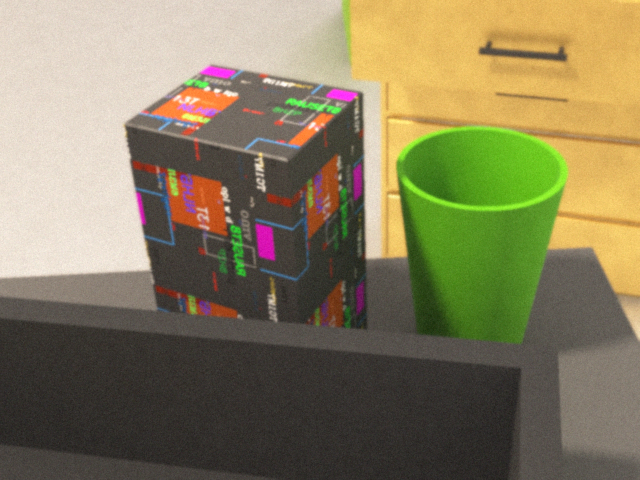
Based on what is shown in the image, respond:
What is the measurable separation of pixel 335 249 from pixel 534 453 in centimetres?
12.9

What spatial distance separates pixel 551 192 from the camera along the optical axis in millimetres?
360

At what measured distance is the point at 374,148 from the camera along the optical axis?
2297mm

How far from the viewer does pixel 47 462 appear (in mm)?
371

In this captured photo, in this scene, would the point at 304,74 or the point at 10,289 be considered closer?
the point at 10,289

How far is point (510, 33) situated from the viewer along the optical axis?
4.217 ft

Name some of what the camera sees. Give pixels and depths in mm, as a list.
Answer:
- box (254, 198): 328 mm

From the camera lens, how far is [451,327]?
1.307 ft

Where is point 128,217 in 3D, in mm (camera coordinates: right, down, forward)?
(-447, -53, 2071)

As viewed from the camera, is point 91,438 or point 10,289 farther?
point 10,289

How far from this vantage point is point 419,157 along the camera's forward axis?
403mm

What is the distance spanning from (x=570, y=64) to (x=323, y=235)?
102.9cm

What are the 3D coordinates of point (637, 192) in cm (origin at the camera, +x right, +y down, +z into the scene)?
(57.7, -8.6, 161.2)

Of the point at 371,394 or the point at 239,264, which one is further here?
the point at 239,264

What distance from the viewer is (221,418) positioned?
344 mm

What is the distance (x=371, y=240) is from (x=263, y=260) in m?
1.613

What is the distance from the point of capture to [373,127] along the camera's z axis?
239.5 centimetres

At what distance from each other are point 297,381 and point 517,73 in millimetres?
1077
